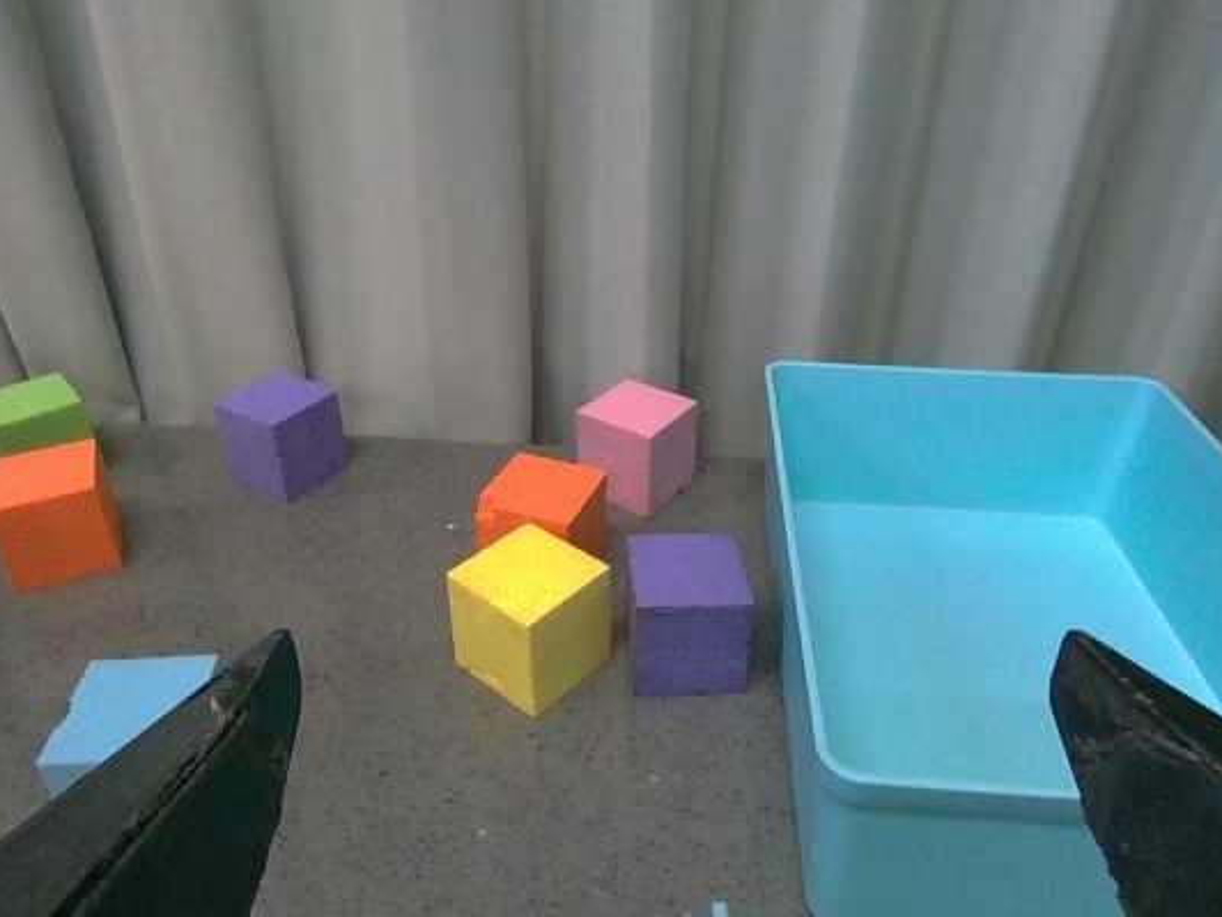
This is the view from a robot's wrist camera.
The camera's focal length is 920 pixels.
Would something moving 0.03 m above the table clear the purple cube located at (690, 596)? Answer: no
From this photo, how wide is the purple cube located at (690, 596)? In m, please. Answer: about 0.060 m
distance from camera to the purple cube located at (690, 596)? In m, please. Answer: about 0.440 m
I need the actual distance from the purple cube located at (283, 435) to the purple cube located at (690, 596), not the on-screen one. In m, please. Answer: about 0.307 m
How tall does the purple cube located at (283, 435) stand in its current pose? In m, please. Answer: about 0.064 m
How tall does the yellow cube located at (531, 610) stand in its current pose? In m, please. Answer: about 0.064 m
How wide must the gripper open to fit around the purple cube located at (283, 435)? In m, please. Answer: about 0.080 m
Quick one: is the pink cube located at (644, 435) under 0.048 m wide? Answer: no
